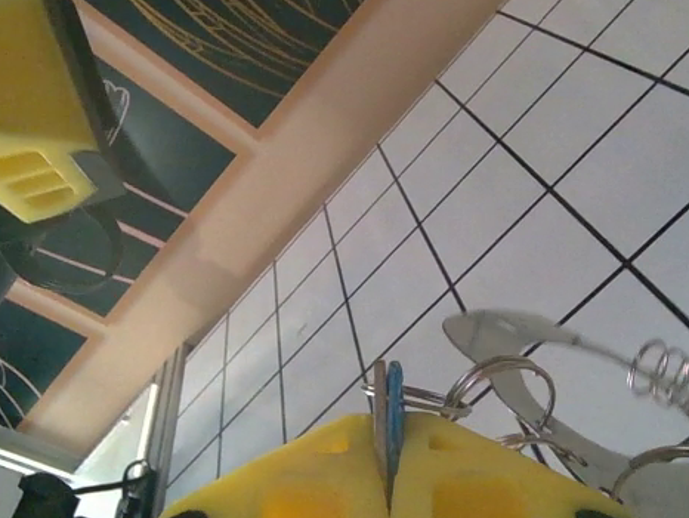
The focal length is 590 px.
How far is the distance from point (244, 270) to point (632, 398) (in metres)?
0.61

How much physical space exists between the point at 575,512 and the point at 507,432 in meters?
0.28

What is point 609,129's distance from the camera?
0.39m

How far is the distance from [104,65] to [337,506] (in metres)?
0.71

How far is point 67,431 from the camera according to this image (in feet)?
3.07

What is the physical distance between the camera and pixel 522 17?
0.57m

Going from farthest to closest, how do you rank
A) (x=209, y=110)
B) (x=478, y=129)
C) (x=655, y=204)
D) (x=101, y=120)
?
1. (x=209, y=110)
2. (x=478, y=129)
3. (x=655, y=204)
4. (x=101, y=120)

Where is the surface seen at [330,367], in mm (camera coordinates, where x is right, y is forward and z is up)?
(-11, 511, -93)

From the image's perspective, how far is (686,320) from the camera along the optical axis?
0.28 metres

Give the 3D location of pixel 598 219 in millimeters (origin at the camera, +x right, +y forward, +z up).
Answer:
(157, 352, 24)

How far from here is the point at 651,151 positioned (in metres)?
0.35

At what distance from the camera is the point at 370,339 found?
1.595ft

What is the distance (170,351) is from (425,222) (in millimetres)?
519

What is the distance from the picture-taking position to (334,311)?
1.836 ft

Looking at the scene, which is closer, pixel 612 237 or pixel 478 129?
pixel 612 237

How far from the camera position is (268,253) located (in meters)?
0.81

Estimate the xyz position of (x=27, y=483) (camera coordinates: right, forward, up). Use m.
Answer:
(-0.291, 0.560, -0.206)

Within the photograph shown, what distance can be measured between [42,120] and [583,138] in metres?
0.37

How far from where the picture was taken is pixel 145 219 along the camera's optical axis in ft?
2.53

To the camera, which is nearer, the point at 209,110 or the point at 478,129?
the point at 478,129

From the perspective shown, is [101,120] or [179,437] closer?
[101,120]

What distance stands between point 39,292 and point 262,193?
0.33 m

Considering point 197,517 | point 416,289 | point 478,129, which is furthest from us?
point 478,129
